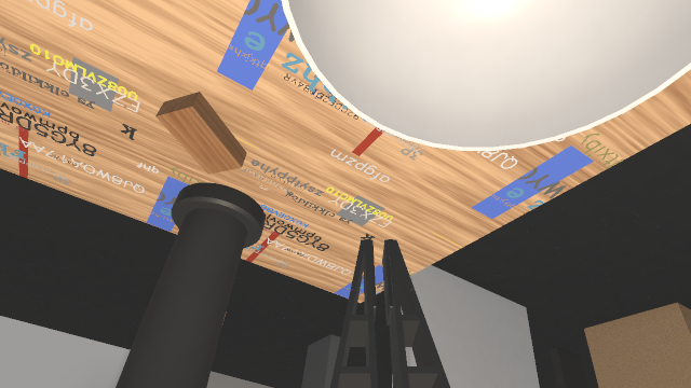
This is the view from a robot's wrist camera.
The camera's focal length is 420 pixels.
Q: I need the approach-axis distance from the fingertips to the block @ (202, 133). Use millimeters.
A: 175mm
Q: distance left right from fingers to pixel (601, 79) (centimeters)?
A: 11.7cm right
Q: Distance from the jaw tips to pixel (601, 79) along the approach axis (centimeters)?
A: 10.8cm
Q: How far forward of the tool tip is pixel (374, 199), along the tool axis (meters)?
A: 0.184m
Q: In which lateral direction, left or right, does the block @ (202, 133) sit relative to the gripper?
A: left
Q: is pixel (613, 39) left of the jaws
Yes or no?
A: no
